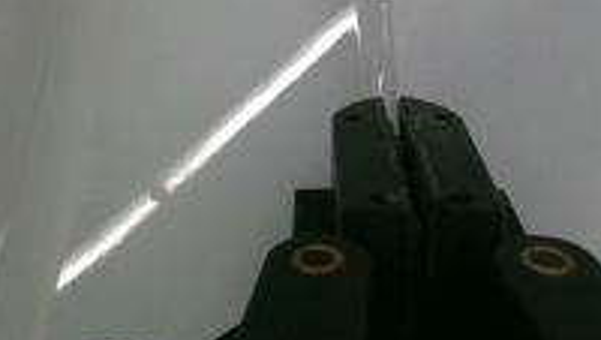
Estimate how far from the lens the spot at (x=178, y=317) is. 0.140 m
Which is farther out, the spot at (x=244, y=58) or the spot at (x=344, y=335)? the spot at (x=244, y=58)
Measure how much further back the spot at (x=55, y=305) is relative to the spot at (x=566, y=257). 0.082 m
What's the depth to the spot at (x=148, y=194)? 0.162 m
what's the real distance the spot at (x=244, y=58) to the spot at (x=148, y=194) 0.041 m
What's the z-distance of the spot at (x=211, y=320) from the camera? 0.137 m
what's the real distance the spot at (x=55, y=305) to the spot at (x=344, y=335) 0.111 m
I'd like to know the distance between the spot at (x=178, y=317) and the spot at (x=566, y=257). 0.090 m
